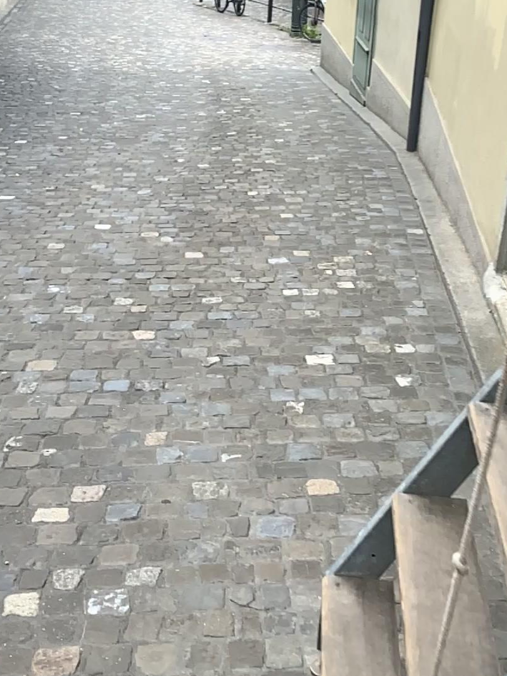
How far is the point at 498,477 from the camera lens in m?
1.51

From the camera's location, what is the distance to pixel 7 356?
3.68 meters

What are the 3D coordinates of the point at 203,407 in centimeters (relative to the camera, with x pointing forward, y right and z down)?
(327, -16, 23)

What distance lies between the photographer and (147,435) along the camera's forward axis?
308cm

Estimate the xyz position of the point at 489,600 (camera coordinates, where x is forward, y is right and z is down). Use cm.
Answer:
(146, 34, 38)

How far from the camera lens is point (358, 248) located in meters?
4.86

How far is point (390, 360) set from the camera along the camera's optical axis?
3643mm

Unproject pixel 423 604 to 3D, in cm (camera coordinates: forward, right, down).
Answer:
(168, 28, 44)

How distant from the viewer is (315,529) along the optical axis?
2.59 metres

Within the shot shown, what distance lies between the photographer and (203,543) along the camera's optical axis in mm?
2523

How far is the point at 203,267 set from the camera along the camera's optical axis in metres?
4.62

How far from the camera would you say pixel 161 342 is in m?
3.81
